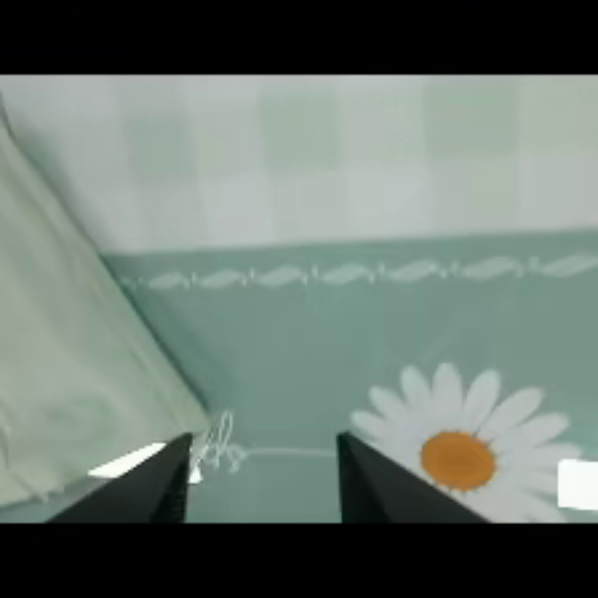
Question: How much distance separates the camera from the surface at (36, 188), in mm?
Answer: 377 millimeters

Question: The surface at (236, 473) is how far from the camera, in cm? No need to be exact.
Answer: 41 centimeters

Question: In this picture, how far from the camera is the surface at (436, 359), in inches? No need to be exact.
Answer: 13 inches

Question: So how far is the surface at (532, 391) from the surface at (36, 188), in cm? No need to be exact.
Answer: 31 centimeters

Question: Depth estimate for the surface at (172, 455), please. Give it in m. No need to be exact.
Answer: 0.17 meters

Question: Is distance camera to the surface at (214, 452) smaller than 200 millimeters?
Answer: no

